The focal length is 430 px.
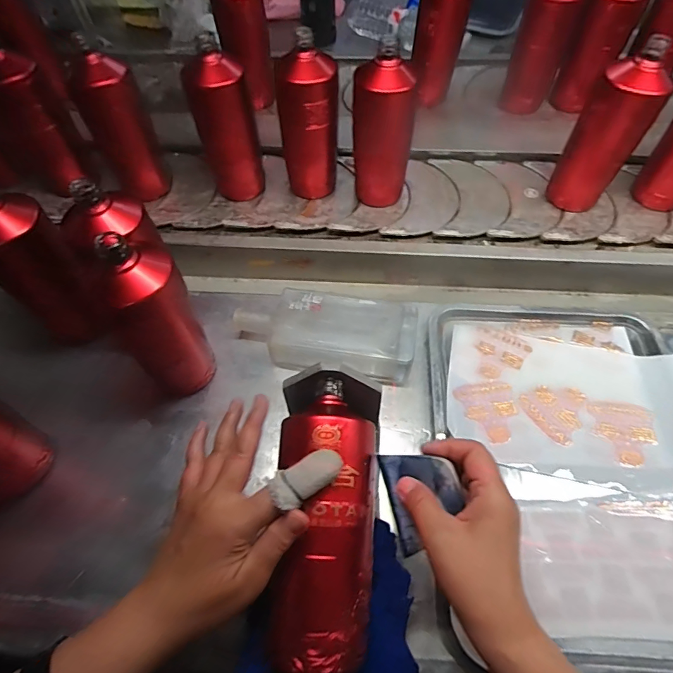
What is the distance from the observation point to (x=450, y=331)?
0.547 meters

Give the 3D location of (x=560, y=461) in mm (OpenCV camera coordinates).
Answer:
(239, 133, 457)

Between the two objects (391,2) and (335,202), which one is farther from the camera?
(391,2)

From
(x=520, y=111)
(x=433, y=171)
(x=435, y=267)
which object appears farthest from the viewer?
(x=520, y=111)

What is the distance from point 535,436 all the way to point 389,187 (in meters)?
0.391

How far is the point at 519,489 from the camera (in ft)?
1.454

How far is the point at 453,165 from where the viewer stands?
70.3 centimetres

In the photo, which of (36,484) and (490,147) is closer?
(36,484)

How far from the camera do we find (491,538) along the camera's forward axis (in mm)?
281

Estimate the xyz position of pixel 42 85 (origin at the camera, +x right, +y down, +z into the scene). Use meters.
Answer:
(-0.412, -0.351, 0.599)

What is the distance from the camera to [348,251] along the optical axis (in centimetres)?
58.9

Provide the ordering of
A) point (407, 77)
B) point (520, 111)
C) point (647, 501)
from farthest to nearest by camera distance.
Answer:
point (520, 111), point (407, 77), point (647, 501)

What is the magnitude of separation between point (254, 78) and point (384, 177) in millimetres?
338

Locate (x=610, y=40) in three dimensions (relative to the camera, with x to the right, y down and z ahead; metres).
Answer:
(0.426, -0.459, 0.665)

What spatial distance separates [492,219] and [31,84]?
2.177ft

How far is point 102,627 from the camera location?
0.954ft

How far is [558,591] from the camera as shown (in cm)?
39.2

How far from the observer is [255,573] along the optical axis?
296mm

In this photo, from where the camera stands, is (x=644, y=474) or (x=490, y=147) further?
(x=490, y=147)

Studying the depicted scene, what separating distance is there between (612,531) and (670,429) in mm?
137

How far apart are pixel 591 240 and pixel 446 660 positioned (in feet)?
1.785

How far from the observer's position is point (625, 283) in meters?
0.607

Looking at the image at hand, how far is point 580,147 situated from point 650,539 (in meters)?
0.480
